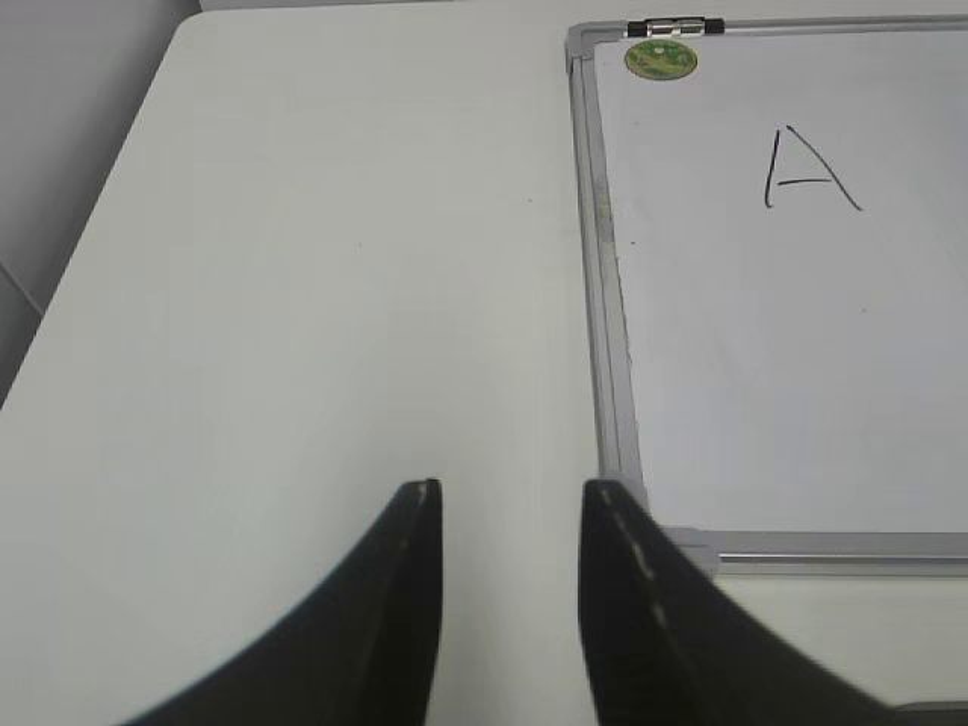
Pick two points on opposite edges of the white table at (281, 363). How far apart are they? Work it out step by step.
Physical size ≈ 32.7 cm
Endpoints: (24, 363), (587, 363)
Apparent size = 587 - 24 = 563 px
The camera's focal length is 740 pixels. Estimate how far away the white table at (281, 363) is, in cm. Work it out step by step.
Depth = focal length * physical size / apparent size = 740 * 32.7 / 563 = 43.0 cm
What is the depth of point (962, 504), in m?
0.363
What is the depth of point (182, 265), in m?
0.483
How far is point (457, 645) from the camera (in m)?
0.332
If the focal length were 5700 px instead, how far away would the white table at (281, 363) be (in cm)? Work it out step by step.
Depth = focal length * physical size / apparent size = 5700 * 32.7 / 563 = 331.1 cm
